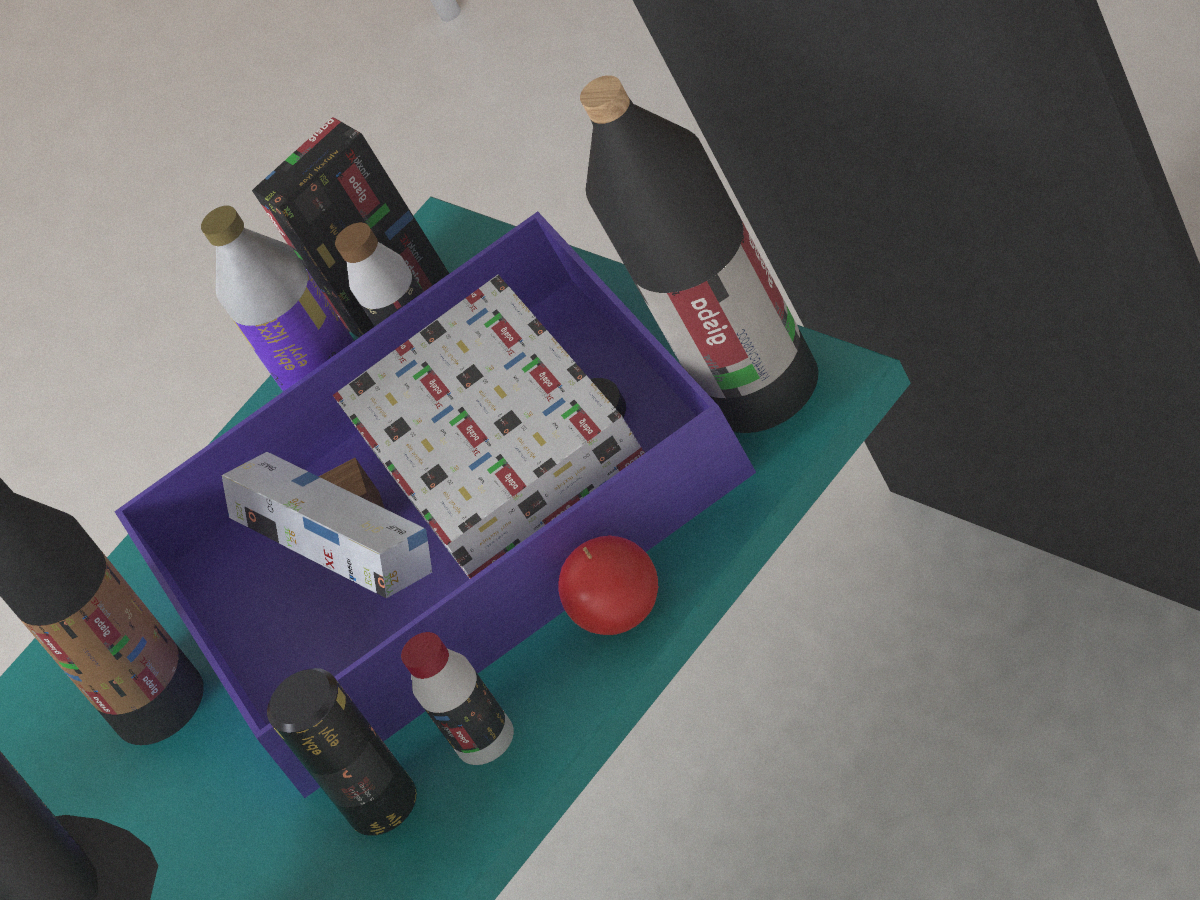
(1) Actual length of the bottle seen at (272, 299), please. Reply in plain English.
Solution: At its longest, the bottle seen at (272, 299) measures roughly 0.15 m.
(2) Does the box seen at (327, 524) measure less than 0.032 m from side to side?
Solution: No.
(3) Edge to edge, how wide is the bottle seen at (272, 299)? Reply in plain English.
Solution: The real width of the bottle seen at (272, 299) is roughly 0.07 m.
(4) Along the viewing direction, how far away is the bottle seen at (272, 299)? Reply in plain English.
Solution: The distance from the camera to the bottle seen at (272, 299) is 2.48 m.
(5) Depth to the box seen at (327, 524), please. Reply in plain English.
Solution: The distance from the camera to the box seen at (327, 524) comes out to 2.35 m.
